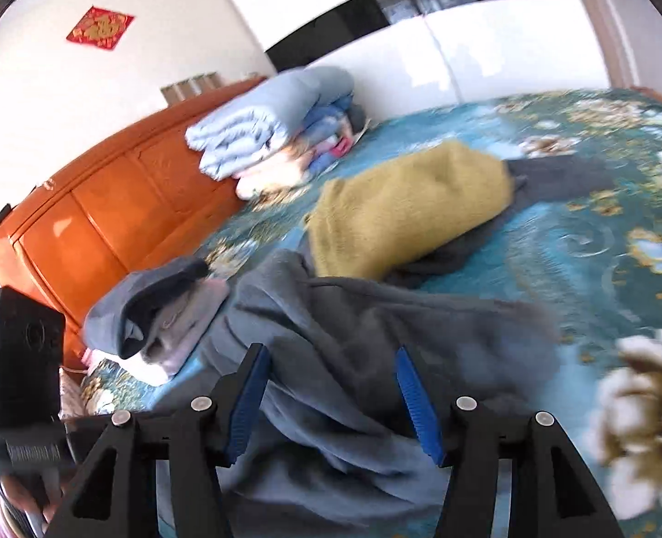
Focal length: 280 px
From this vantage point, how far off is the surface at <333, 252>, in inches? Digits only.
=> 14.0
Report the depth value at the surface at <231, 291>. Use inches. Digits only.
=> 22.6
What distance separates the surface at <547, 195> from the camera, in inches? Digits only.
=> 12.3
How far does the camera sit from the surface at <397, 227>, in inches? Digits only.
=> 12.8
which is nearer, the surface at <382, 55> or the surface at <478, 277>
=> surface at <478, 277>
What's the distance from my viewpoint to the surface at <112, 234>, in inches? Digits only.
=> 28.9
